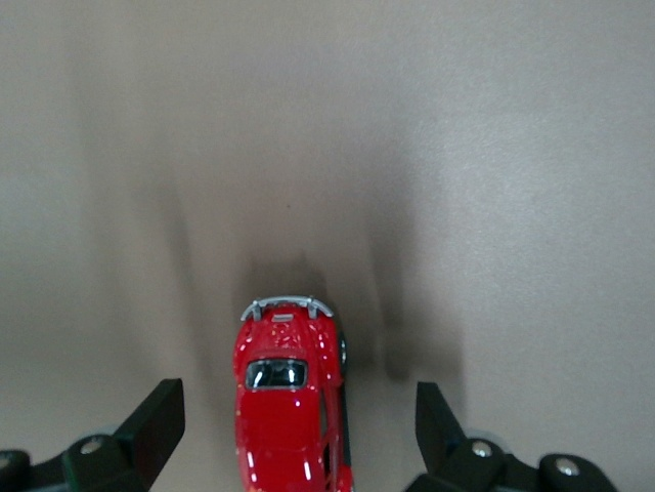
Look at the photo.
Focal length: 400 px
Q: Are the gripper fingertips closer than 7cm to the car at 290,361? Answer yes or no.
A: yes
